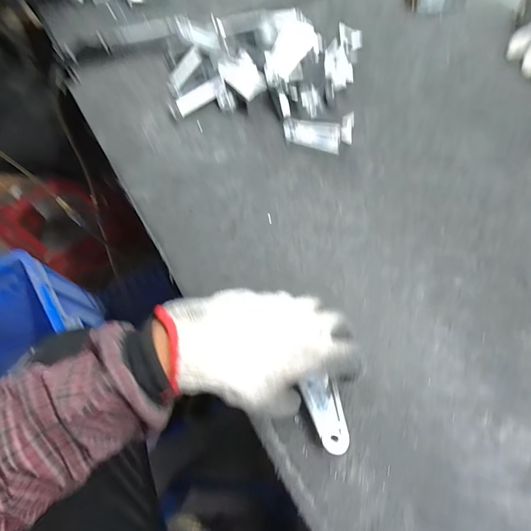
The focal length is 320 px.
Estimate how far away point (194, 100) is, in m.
0.489
